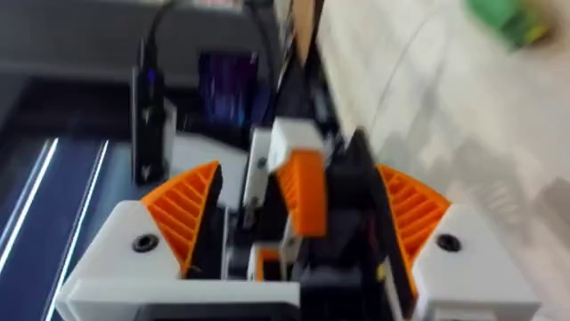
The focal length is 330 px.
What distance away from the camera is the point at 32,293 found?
3.00 m

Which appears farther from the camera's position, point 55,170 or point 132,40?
point 55,170

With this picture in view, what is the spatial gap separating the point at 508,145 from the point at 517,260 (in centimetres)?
8.4

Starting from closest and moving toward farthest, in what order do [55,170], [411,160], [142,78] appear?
[142,78], [411,160], [55,170]

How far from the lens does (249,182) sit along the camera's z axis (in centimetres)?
29.4

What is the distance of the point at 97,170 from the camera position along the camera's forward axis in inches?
126.41

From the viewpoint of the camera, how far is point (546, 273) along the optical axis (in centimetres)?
21.1

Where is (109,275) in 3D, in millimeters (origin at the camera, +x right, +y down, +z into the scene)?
(-69, 47, 126)

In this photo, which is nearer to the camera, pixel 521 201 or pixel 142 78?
pixel 521 201

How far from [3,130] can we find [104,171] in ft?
2.99

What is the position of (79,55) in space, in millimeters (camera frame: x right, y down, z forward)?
(-1885, -899, 2934)

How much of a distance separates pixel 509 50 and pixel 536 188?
0.11 meters

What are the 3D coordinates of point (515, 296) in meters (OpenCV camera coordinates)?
(0.087, 0.054, 0.125)

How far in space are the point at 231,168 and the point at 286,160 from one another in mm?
111

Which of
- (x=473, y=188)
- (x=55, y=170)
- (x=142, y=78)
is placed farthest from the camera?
(x=55, y=170)

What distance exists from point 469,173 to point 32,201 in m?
3.85

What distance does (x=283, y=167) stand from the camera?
241 mm

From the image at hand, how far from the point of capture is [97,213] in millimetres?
3260

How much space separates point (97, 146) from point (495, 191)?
3.56 m

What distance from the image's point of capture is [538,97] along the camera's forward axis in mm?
222

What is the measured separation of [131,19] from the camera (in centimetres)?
286.7

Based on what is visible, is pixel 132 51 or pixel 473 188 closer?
pixel 473 188

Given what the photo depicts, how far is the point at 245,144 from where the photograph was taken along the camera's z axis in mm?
348
